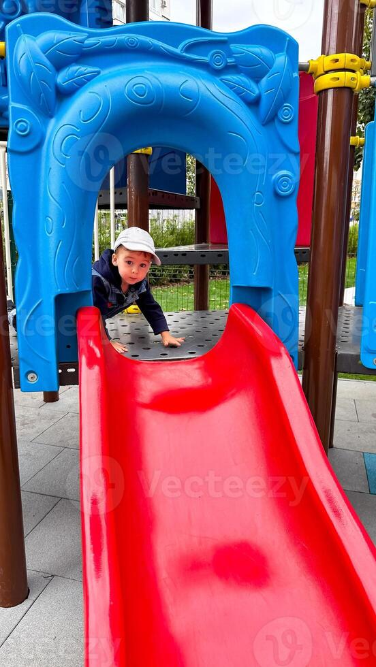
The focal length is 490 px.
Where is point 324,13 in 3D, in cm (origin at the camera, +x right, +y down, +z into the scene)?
(50, -118, 182)

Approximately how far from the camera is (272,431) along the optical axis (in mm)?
1588

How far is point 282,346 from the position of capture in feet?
5.60

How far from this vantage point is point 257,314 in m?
1.94

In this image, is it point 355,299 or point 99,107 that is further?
point 355,299

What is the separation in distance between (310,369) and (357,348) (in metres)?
0.25

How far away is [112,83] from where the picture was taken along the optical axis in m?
1.76

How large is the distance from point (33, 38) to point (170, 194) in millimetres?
2201

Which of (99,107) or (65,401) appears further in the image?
(65,401)

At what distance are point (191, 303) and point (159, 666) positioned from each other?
7230 mm

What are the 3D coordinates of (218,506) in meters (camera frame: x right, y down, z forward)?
(0.09, 0.52, 1.48)

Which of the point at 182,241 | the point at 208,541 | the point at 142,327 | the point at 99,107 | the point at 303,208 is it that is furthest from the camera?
the point at 182,241

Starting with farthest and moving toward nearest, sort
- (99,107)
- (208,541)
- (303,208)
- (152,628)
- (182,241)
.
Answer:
(182,241), (303,208), (99,107), (208,541), (152,628)

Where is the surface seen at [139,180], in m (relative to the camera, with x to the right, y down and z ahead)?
(-0.31, -1.00, 3.22)

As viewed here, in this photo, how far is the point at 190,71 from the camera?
1.82 meters

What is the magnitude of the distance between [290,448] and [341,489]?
19 centimetres

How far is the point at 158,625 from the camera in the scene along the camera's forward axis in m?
1.17

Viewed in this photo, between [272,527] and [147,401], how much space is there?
63 cm

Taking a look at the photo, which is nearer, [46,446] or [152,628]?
[152,628]

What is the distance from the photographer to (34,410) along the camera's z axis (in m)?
3.73

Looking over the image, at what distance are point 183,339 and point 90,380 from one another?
944 mm

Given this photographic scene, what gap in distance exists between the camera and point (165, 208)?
14.4 ft

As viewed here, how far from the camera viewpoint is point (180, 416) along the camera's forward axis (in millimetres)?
1742
